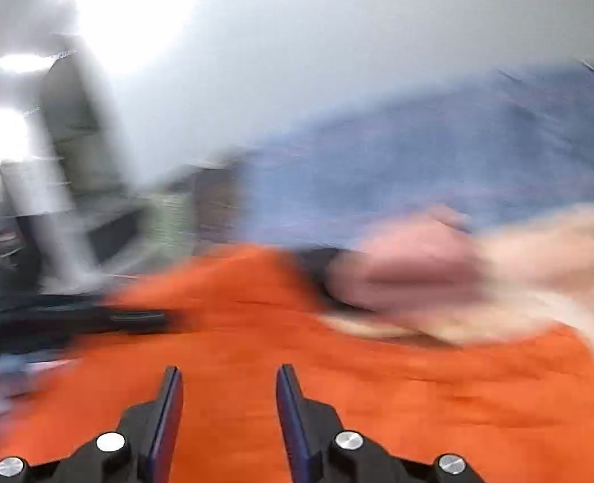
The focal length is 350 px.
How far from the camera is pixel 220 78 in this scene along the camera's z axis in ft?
4.965

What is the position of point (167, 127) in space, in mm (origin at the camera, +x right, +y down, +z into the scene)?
(-663, -628, 1718)

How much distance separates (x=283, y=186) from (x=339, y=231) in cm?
29.8

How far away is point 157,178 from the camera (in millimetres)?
1844

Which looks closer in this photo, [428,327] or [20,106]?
[428,327]

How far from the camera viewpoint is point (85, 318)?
0.197m

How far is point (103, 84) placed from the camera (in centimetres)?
180.9

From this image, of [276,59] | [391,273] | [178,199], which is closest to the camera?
[391,273]

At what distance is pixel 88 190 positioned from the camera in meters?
3.473

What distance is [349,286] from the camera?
21.20 inches

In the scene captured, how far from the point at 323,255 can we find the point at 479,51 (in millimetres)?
1086

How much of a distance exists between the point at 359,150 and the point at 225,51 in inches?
32.71

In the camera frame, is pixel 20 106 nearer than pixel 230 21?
No

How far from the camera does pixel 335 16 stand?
121.4 centimetres

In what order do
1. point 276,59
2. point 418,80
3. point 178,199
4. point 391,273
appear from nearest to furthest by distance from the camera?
point 391,273 → point 418,80 → point 276,59 → point 178,199

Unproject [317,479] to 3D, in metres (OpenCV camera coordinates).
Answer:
(0.007, 0.055, 0.069)

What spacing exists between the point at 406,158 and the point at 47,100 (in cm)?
284.3

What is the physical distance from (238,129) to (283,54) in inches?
16.41

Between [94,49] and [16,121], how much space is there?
112.3 centimetres

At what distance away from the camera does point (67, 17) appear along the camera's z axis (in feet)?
5.708

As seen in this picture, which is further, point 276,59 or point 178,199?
point 178,199

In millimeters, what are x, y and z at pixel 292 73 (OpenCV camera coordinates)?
(7, -717, 1372)

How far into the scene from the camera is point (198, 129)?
164.3 centimetres
